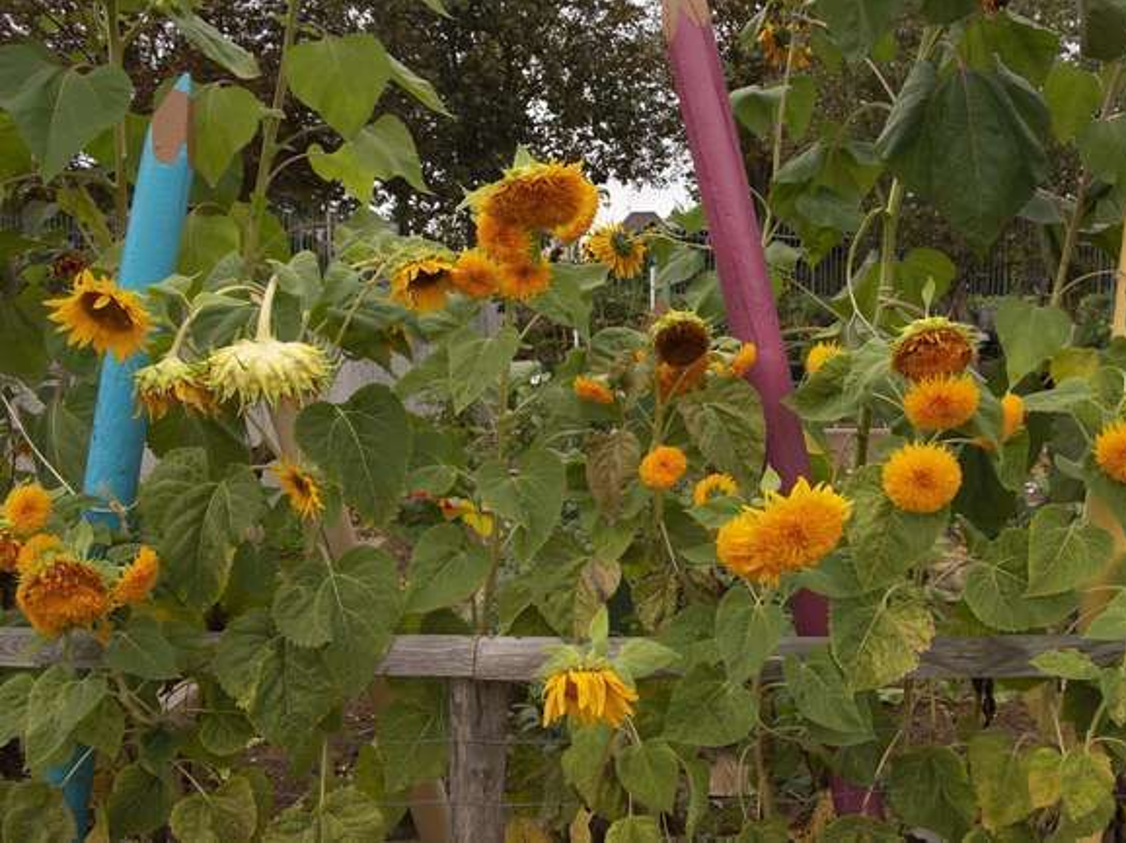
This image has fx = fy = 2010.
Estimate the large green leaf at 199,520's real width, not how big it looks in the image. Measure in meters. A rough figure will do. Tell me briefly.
It's about 0.2 m across.
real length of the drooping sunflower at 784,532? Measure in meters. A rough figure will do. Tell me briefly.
close to 0.2 m
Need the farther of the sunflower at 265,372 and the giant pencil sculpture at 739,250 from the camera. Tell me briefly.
The giant pencil sculpture is further.
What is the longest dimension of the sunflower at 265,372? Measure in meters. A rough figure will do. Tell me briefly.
It's about 0.2 m long.
